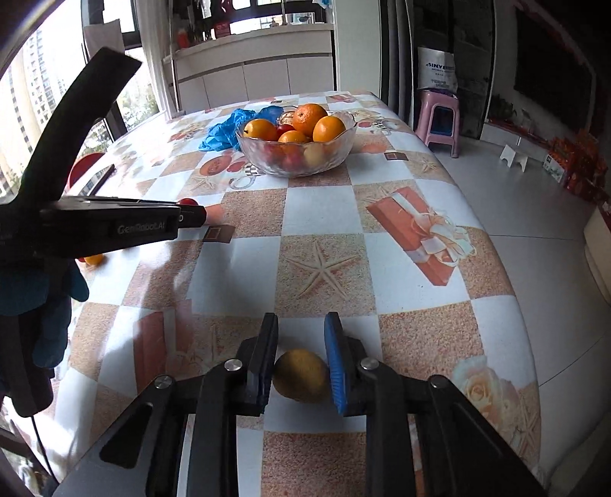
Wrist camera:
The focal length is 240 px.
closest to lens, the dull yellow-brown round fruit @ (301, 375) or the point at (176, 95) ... The dull yellow-brown round fruit @ (301, 375).
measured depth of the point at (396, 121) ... 31.3 cm.
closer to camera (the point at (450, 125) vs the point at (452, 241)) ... The point at (452, 241).
